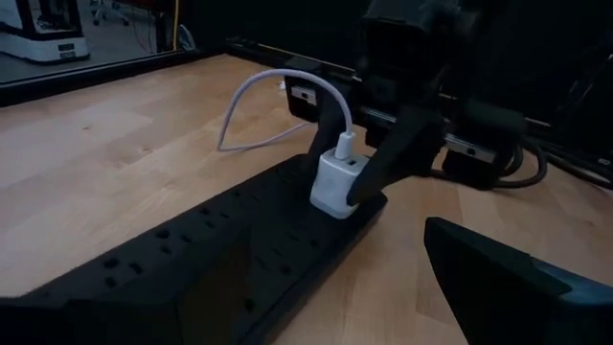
Depth of the white charger @ [336, 182] from the viewer? Tell me briefly.
About 21.4 cm.
From this vantage point, how far off is the point at [256, 262]? Tell me briefly.
About 18.5 cm.
Say the depth of the power strip @ [192, 259]. Tell me briefly.
Around 7.2 cm.
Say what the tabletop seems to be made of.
Light-coloured wood
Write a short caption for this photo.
Robot gripper handling a plugged-in charger
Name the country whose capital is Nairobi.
Kenya
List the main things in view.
Power strip, white charger, white cable, black grippers, table
Tell me the distance from the viewpoint to the point at [593, 75]. Tell me briefly.
Maybe 52.8 cm.
